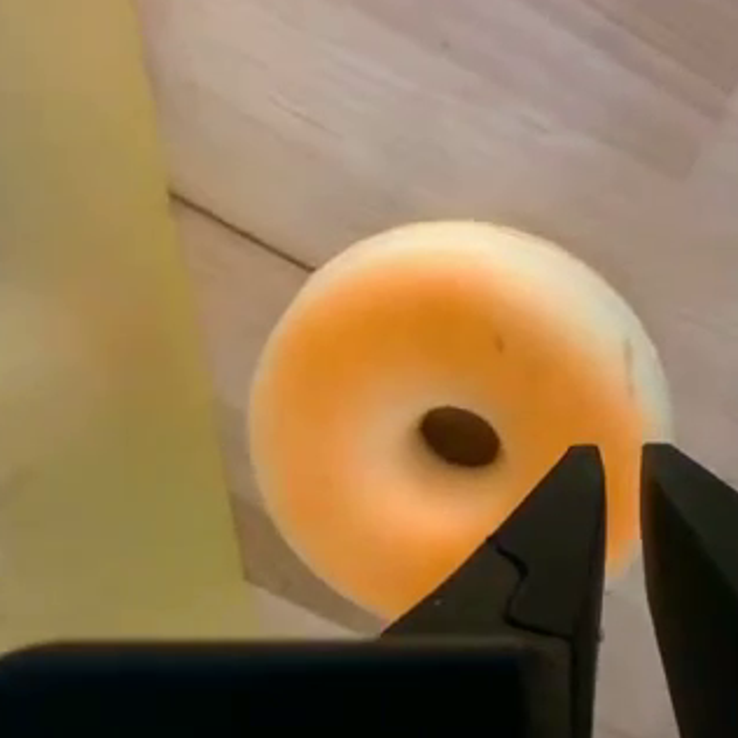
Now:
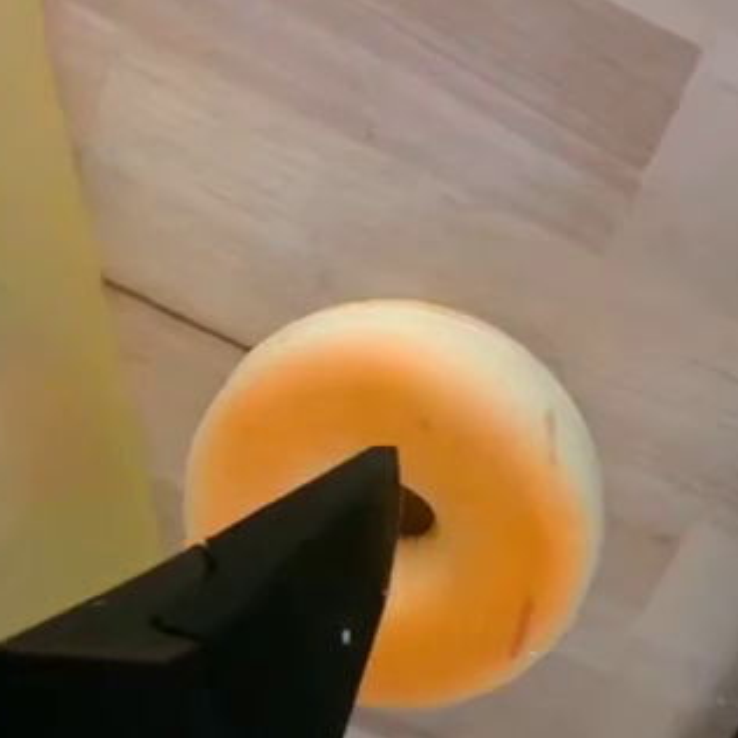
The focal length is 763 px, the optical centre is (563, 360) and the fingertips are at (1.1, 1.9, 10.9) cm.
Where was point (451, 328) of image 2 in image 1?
[526, 251]
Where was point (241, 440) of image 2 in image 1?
[311, 359]
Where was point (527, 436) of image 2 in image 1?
[605, 365]
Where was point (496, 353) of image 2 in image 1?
[572, 279]
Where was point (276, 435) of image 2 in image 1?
[348, 355]
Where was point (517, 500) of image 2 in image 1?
[593, 431]
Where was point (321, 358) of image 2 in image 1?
[394, 275]
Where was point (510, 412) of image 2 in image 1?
[588, 340]
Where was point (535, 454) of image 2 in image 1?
[613, 384]
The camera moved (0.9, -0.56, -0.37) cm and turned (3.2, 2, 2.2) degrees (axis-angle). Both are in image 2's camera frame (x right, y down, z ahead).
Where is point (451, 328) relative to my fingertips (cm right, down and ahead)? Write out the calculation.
In image 1: (526, 251)
Lens distortion: small
With the camera's turn undone = (526, 251) rotated by (-3.2, -2, -2.2) degrees = (496, 296)
Disparity in x = 496 - 451 = 45 px
Pixels from centre = 496 - 563 = -67 px
Depth = (focal length * move right - pixels from centre * move ahead) / disparity = (763 * 0.9 - (-67) * (-0.37)) / 45 = (686.7 - 24.79) / 45 = 661.91 / 45 = 14.7 cm
Right of the camera = (x - centre x) * depth / focal length = (451 - 563) * 14.7 / 763 = -2.2 cm
Down from the camera = (y - centre y) * depth / focal length = (328 - 360) * 14.7 / 763 = -0.6 cm
From the fingertips = (right, down, depth) - fingertips = (-2.2, -0.6, 14.7) - (1.1, 1.9, 10.9) = (-3.3, -2.5, 3.8) cm
Is that point where the fingertips would close? no
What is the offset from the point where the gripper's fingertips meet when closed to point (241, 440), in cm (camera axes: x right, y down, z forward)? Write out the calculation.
In image 1: (311, 359)
Lens distortion: small
With the camera's turn undone = (311, 359) rotated by (-3.2, -2, -2.2) degrees = (282, 412)
Disparity in x = 282 - 241 = 41 px
Pixels from centre = 282 - 563 = -281 px
Depth = (focal length * move right - pixels from centre * move ahead) / disparity = (763 * 0.9 - (-281) * (-0.37)) / 41 = (686.7 - 103.97) / 41 = 582.73 / 41 = 14.2 cm
Right of the camera = (x - centre x) * depth / focal length = (241 - 563) * 14.2 / 763 = -6.0 cm
Down from the camera = (y - centre y) * depth / focal length = (440 - 360) * 14.2 / 763 = 1.5 cm
From the fingertips = (right, down, depth) - fingertips = (-6.0, 1.5, 14.2) - (1.1, 1.9, 10.9) = (-7.1, -0.4, 3.3) cm
Is that point where the fingertips would close? no
